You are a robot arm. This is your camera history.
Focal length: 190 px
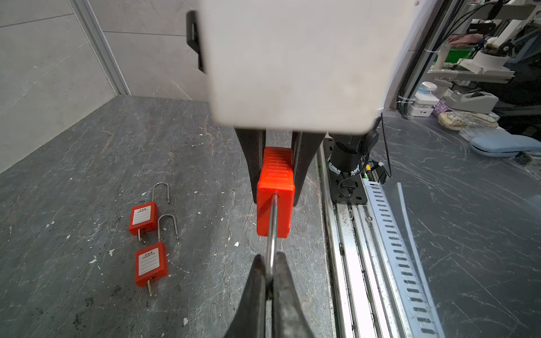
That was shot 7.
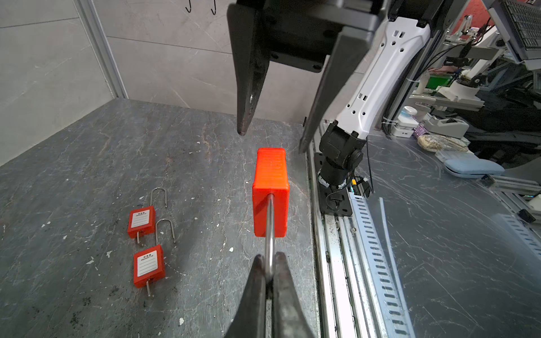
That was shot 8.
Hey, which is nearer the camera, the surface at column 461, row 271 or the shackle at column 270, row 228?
the shackle at column 270, row 228
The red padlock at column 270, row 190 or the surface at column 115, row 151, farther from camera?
the surface at column 115, row 151
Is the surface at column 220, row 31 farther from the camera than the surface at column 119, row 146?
yes
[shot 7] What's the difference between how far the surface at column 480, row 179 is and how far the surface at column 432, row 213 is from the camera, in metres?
around 0.068 m
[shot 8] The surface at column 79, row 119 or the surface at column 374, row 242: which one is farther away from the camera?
the surface at column 79, row 119
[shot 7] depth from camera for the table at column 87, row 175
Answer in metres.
around 0.423 m
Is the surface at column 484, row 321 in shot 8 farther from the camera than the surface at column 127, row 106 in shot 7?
no
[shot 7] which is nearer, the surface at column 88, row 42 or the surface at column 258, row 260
the surface at column 258, row 260
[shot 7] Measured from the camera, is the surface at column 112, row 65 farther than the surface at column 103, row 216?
yes
